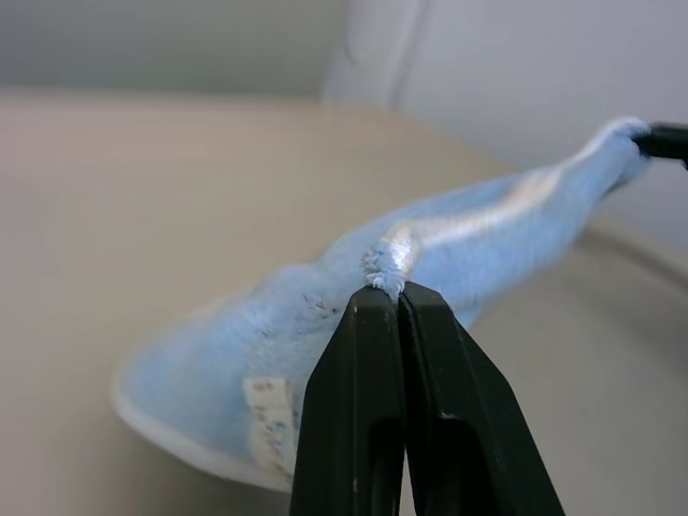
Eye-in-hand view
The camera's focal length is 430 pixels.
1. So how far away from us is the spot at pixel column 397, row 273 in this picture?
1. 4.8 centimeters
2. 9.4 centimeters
2
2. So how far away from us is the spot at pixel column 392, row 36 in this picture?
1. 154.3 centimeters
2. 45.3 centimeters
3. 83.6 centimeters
3
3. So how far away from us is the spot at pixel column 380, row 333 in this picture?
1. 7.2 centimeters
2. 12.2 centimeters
1
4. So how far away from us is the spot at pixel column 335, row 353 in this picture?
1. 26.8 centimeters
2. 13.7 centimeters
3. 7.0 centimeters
3
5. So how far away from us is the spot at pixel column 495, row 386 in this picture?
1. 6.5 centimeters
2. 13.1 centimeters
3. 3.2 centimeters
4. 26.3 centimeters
1
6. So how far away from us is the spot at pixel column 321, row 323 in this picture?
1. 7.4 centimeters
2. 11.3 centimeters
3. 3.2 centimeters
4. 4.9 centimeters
2
